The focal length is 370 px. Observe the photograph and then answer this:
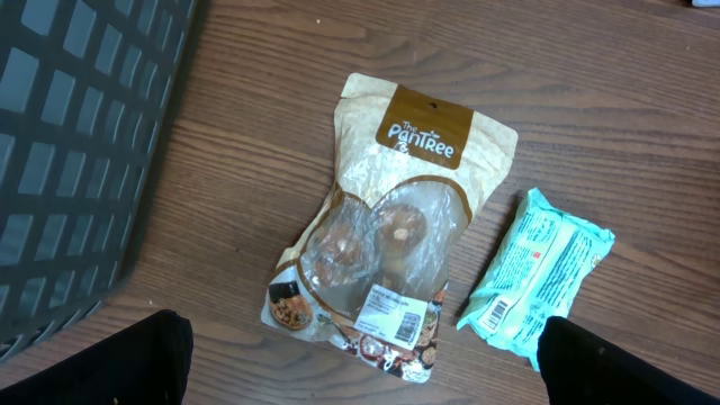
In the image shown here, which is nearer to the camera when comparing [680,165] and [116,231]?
[116,231]

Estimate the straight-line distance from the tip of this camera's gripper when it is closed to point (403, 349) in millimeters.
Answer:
205

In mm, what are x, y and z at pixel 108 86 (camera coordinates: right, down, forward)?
(-145, -67, 208)

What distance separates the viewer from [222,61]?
325mm

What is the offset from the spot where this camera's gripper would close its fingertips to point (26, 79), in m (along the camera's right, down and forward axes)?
(-0.143, -0.087, 0.061)

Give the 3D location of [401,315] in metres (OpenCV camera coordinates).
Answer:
(0.030, 0.084, 0.274)

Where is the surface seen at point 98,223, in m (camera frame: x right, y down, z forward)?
(-0.171, 0.013, 0.235)

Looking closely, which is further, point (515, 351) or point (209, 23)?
point (209, 23)

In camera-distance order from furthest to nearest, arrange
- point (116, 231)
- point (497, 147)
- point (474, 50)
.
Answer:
point (474, 50)
point (497, 147)
point (116, 231)

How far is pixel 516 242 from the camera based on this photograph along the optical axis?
0.940 feet

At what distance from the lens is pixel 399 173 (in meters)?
0.284

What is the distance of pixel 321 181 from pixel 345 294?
0.098m

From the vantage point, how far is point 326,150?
318 millimetres

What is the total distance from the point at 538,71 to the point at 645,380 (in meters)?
0.315

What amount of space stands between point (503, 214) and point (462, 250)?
0.153 feet

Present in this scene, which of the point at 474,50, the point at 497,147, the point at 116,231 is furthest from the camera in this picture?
the point at 474,50

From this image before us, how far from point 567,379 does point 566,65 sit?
316 millimetres

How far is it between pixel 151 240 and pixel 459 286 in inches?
10.63

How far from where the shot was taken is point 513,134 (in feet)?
1.024

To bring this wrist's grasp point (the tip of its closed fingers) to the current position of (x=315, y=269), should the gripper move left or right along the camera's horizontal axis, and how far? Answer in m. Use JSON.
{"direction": "left", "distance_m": 0.035}

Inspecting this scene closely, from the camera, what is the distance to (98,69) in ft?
0.643

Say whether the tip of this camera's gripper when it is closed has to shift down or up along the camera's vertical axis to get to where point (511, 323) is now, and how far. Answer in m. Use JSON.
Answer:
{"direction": "down", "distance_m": 0.061}

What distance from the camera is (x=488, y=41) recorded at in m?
0.322

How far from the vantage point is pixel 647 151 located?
0.314 meters

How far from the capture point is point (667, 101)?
31.6cm

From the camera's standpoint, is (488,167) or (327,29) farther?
(327,29)

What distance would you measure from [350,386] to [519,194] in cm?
21.9
